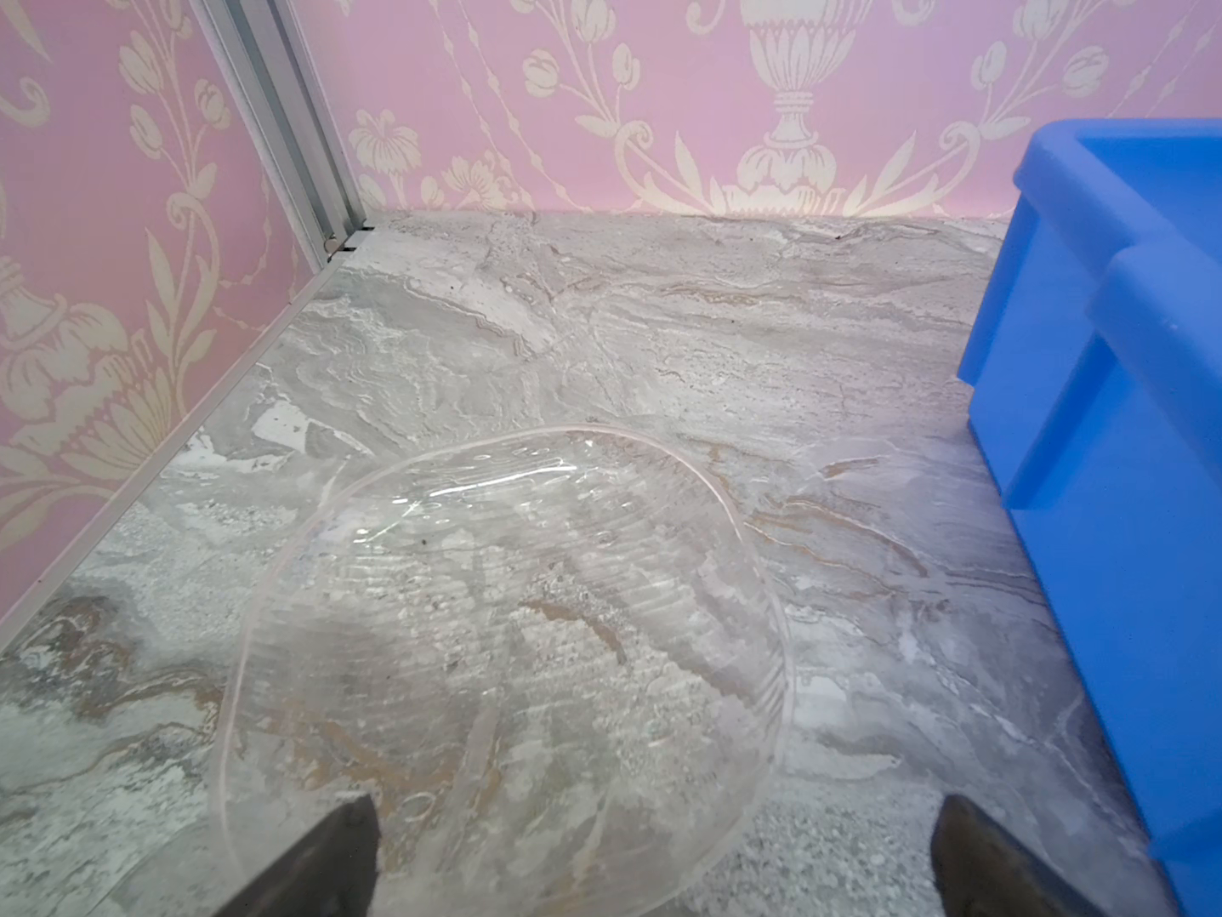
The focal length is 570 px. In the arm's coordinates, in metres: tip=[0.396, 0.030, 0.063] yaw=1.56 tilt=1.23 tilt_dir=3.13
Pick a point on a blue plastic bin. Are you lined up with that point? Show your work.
Blue plastic bin: pixel (1218, 367)
Going straight down, the gripper lands at: (655, 900)
Gap right in the image ≈ 0.097 m
Gap up in the image ≈ 0.054 m
Image right, in the arm's axes = (cos(yaw), sin(yaw)) = (cos(1.56), sin(1.56)) = (0.011, 1.000)
Image up, in the arm's axes = (-sin(yaw), cos(yaw)) = (-1.000, 0.011)
Move = gap right × image right + gap up × image up = 0.097 × (0.011, 1.000) + 0.054 × (-1.000, 0.011) = (-0.053, 0.098) m
Goal = tip + move = (0.396, 0.030) + (-0.053, 0.098) = (0.343, 0.128) m
Length of the move = √((-0.053)² + 0.098²) = 0.111 m
Lined up (within 0.02 m)? 0.111 ≥ 0.02, so no
